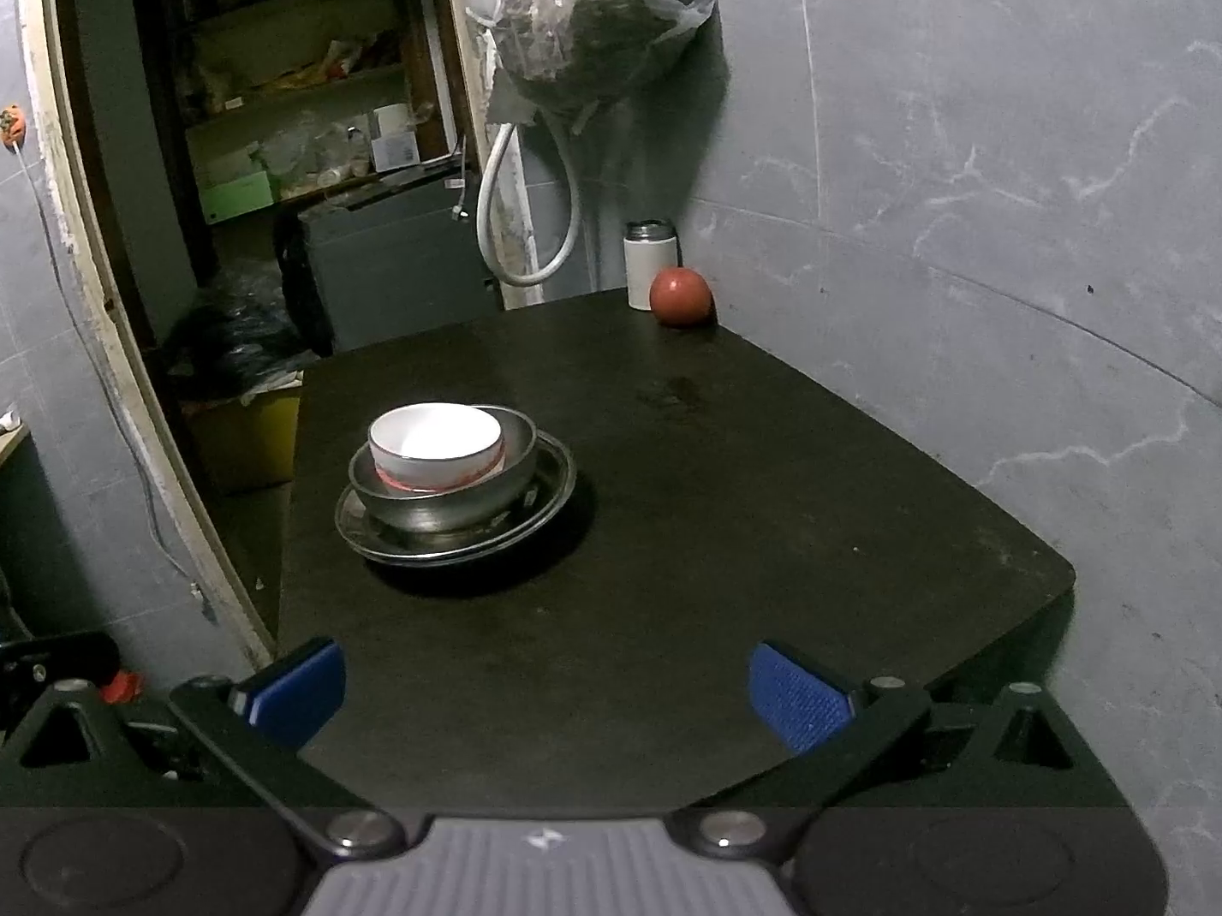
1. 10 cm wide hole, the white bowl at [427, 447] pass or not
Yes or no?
Yes
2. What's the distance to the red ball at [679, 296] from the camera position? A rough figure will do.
69 cm
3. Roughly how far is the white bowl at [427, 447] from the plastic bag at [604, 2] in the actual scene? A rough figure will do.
46 cm
